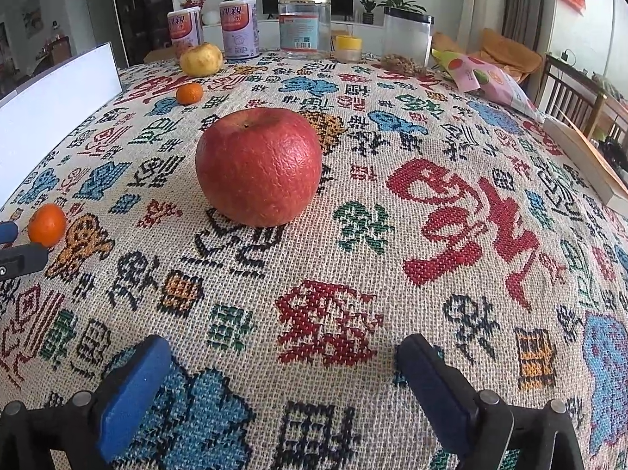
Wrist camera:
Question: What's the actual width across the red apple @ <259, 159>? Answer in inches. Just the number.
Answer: 2.3

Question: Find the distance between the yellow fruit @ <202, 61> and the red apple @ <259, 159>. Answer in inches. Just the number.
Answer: 13.2

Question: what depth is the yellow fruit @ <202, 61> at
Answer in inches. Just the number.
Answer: 12.8

